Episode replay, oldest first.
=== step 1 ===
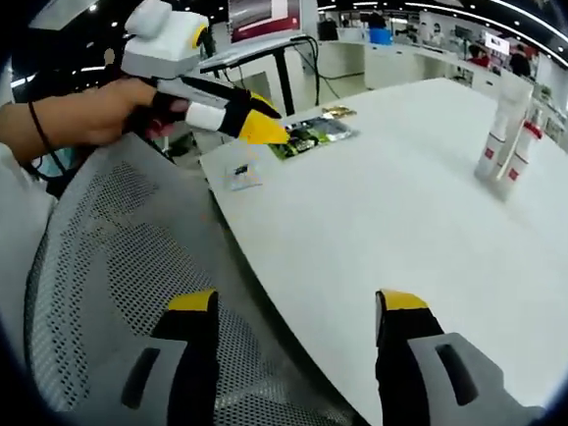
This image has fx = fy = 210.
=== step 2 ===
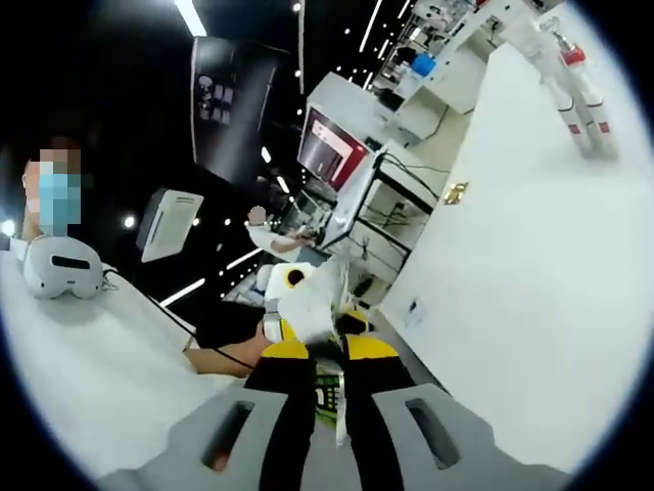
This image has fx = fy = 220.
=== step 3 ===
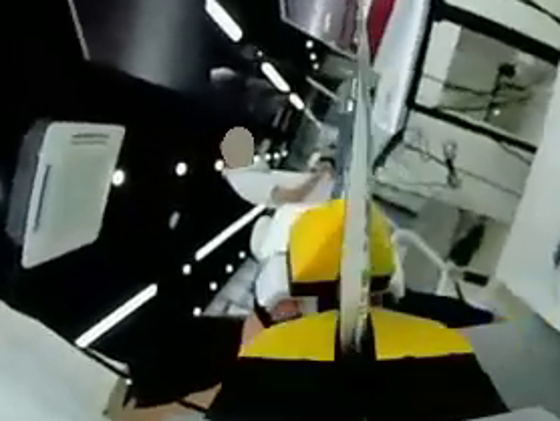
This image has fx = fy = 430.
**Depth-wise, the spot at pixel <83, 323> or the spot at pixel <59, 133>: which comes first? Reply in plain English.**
The spot at pixel <59, 133> is nearer the lens.

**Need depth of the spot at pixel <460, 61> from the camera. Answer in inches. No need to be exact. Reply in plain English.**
79 in.

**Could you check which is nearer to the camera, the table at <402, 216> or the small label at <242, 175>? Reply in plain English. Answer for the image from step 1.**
The table is closest.

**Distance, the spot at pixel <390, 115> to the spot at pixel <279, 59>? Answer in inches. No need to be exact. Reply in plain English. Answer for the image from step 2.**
149 in

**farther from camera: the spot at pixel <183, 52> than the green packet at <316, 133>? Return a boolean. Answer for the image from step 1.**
false

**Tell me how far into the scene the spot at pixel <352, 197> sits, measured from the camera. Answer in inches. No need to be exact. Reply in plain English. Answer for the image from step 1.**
I'd estimate 10 in.

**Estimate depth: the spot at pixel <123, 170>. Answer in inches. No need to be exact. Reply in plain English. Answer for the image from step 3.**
Roughly 145 in.

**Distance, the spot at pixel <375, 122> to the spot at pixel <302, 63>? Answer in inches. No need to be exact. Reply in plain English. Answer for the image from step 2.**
Close to 74 in.

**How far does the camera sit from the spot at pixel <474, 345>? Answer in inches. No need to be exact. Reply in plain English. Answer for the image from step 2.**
The spot at pixel <474, 345> sits about 8 in away.

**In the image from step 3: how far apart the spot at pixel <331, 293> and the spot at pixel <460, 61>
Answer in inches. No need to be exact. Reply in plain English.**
Around 86 in, point to point.

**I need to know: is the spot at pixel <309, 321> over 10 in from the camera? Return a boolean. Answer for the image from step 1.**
false

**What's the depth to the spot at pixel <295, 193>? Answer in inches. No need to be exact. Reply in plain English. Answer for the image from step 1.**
The spot at pixel <295, 193> sits about 11 in away.

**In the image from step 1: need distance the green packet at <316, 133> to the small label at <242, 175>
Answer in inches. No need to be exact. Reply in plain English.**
They're about 6 in apart.

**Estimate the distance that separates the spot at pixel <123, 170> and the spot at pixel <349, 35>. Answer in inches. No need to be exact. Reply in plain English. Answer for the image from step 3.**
I'd say 131 in.

